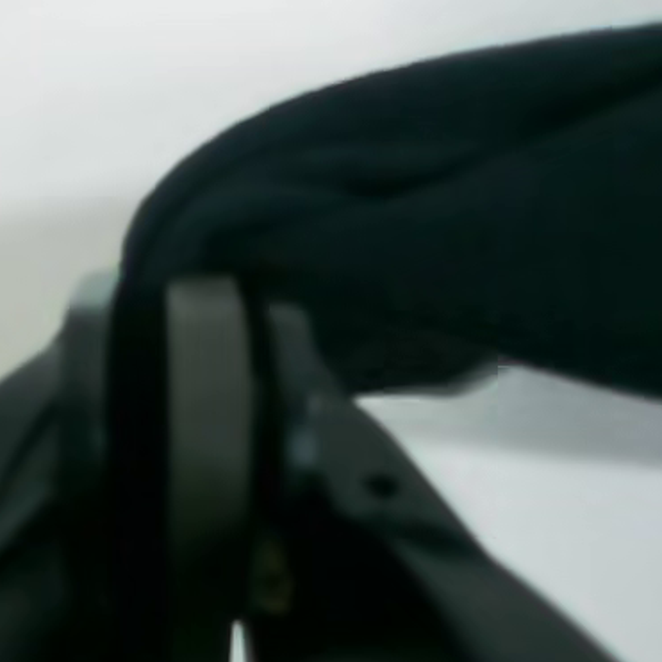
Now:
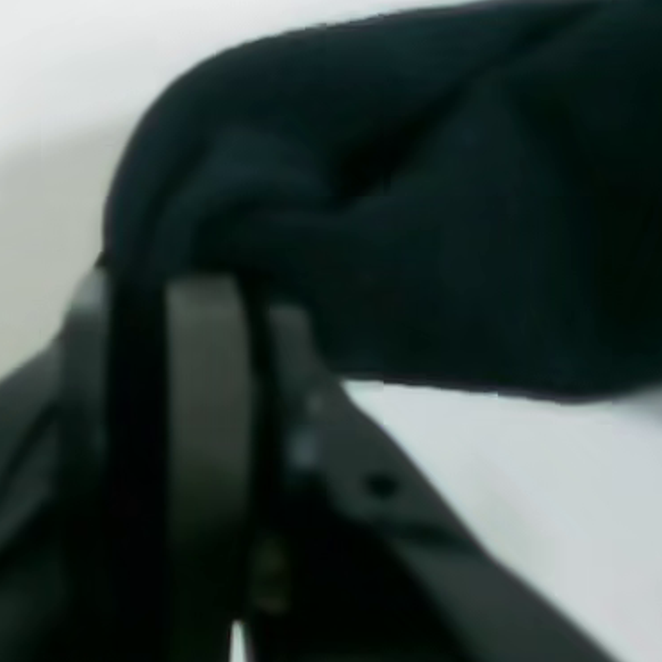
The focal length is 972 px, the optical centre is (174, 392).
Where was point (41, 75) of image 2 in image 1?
[177, 141]
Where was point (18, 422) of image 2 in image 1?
on the gripper
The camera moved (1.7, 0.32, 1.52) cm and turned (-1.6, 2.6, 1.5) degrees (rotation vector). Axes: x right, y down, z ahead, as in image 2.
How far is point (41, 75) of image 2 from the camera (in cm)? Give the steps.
Match in image 1: (177, 141)
Lens distortion: small
With the camera's turn undone = (177, 141) rotated by (1.6, -2.6, -1.5) degrees = (126, 112)
Parallax in x = 126 - 41 = 85 px
Pixels from centre = 126 - 174 = -48 px
Depth = (focal length * move right - pixels from centre * move ahead) / parallax = (972 * 1.7 - (-48) * 1.52) / 85 = (1652.4 - (-72.96)) / 85 = 1725.36 / 85 = 20.3 cm
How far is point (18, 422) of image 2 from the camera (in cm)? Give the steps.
Match in image 1: it moves with the camera, so can't triangulate
Depth: about 9.7 cm
